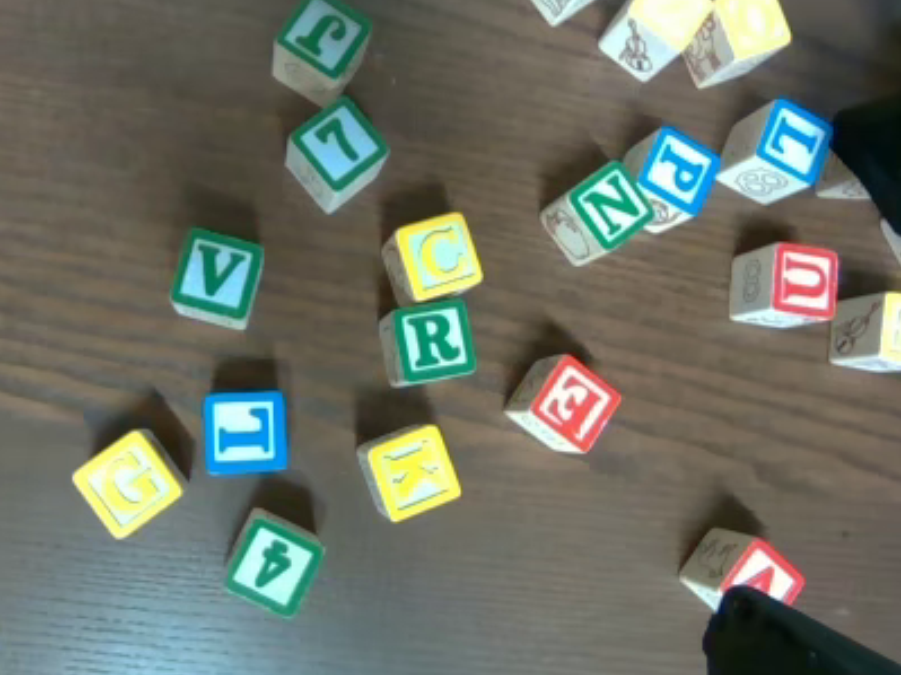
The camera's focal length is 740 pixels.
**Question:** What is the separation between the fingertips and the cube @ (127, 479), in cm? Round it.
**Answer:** Approx. 19 cm

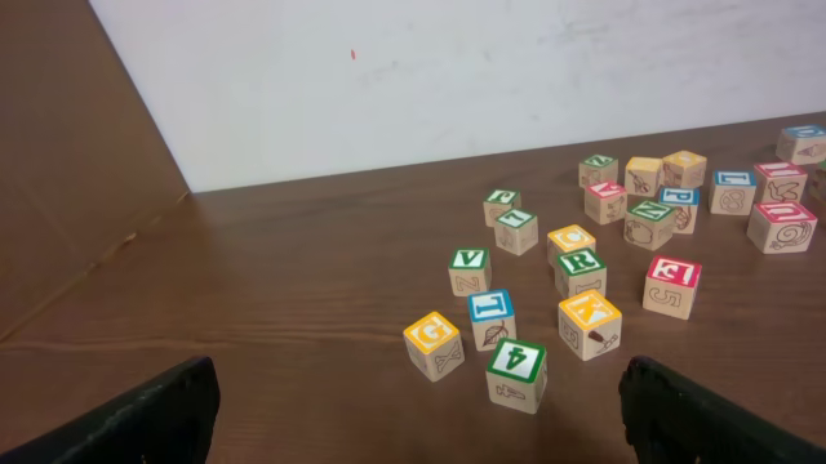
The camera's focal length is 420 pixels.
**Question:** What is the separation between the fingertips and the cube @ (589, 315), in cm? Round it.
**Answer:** Approx. 22 cm

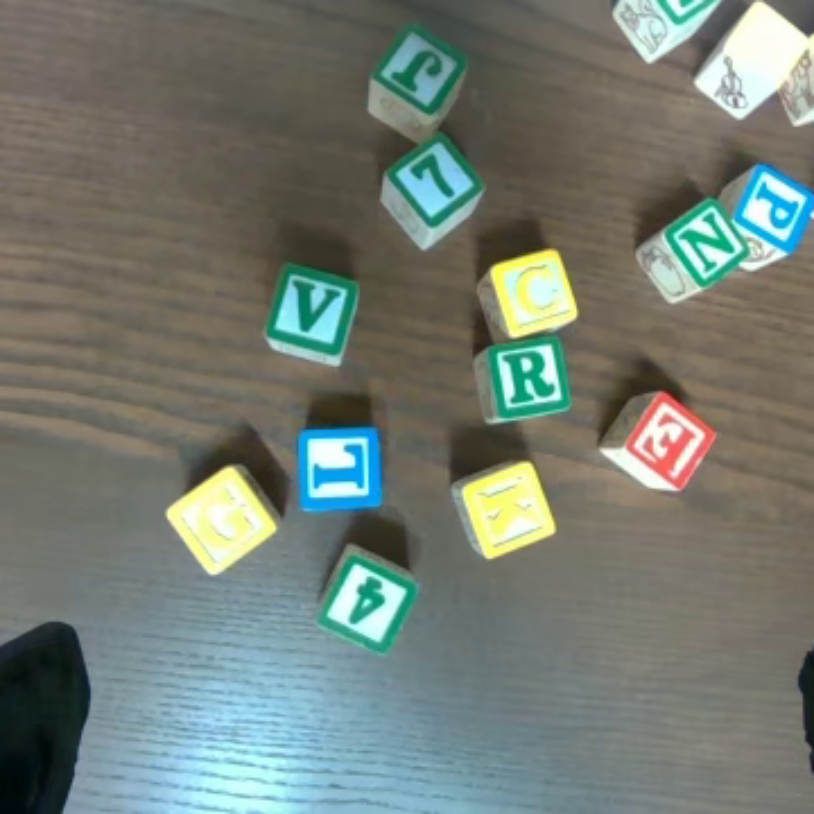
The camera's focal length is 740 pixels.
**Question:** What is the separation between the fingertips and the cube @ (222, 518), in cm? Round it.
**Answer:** Approx. 19 cm

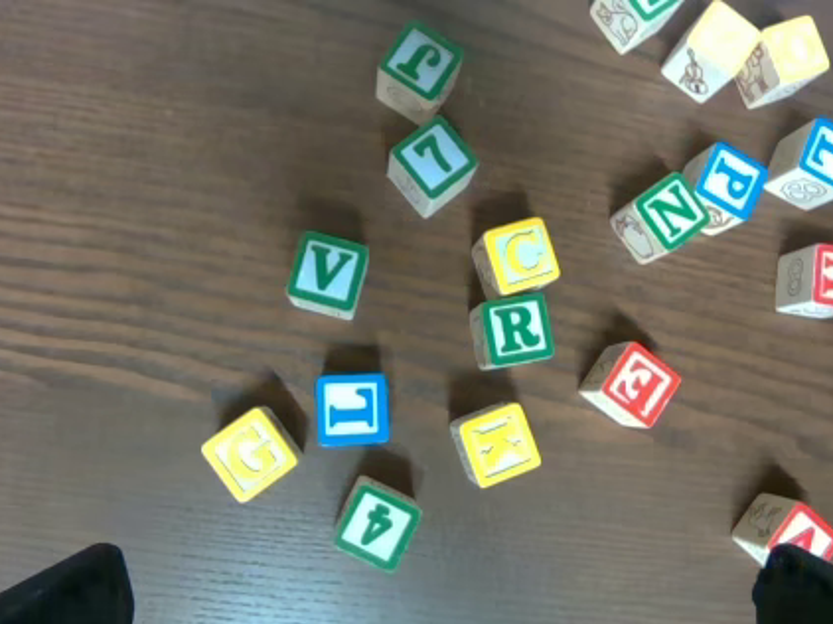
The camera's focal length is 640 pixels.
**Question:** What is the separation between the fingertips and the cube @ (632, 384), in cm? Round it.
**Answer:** Approx. 22 cm

